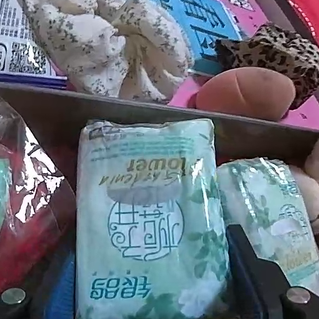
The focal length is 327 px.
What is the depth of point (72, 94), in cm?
11.3
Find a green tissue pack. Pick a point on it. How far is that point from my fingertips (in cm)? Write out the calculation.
Where the fingertips would meet: pixel (156, 233), depth ≈ 13.1 cm
Green tissue pack: pixel (147, 228), depth ≈ 10.0 cm
Forward = object depth − fingertip depth = 10.0 − 13.1 = -3.1 cm
Right of the fingertips ≈ -0.3 cm
Down from the fingertips ≈ -1.0 cm
Distance = √(forward² + right² + down²) = √((-3.1)² + (-0.3)² + (-1.0)²) = 3.3 cm
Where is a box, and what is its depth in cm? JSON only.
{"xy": [66, 104], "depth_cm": 11.6}
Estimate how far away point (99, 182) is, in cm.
10.8
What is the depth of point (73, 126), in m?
0.127
